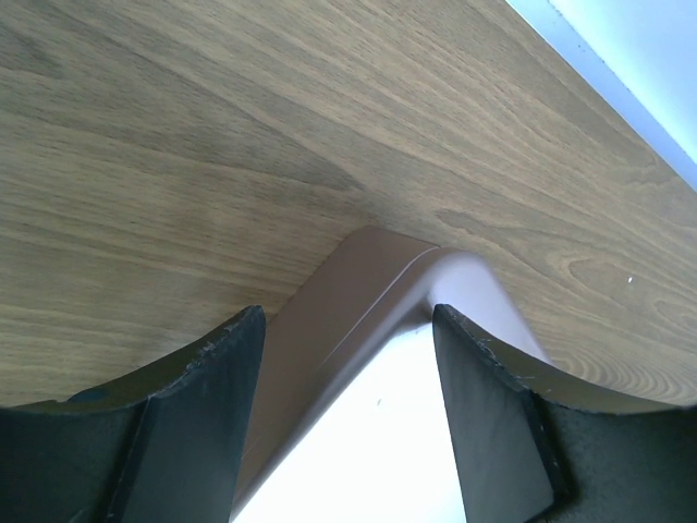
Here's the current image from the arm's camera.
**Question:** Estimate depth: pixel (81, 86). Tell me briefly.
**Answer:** Somewhere near 14.1 centimeters.

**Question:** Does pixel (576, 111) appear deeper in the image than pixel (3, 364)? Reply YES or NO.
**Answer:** YES

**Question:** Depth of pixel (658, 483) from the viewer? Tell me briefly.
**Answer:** About 4.6 centimeters.

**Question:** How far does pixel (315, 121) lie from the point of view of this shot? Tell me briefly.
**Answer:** 18.5 centimeters, roughly.

